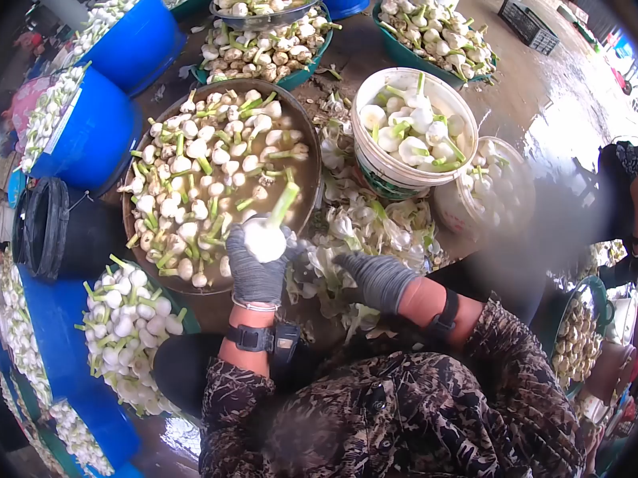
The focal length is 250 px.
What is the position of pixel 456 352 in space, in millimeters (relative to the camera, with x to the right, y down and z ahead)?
(197, 160, 282)

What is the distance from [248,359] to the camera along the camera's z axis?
305 mm

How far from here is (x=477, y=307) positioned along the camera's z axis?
11.31 inches

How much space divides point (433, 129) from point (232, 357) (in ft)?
1.80

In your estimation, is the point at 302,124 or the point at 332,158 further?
the point at 332,158

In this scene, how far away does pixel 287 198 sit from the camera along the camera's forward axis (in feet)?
0.99

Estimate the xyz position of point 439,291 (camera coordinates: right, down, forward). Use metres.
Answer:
(0.169, 0.073, 0.310)

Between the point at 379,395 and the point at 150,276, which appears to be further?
the point at 150,276

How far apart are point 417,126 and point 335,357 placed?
492 millimetres

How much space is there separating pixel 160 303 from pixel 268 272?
1.470 ft

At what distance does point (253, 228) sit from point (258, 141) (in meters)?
0.38

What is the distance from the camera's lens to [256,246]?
32.6 cm

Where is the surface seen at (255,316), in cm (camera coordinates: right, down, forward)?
(-8.6, 10.7, 31.8)

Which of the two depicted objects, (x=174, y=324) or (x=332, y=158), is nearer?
(x=174, y=324)

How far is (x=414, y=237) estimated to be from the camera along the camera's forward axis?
667mm

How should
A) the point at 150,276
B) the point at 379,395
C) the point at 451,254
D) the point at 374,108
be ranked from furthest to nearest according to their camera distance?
1. the point at 451,254
2. the point at 150,276
3. the point at 374,108
4. the point at 379,395

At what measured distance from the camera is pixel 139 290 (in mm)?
533

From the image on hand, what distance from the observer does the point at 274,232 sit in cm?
33.4

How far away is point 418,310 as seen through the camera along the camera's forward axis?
30.2 cm

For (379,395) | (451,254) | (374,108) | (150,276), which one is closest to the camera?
(379,395)

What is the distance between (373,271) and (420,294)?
7.8cm

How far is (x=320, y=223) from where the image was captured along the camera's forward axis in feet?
2.31

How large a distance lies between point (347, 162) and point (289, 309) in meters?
0.48
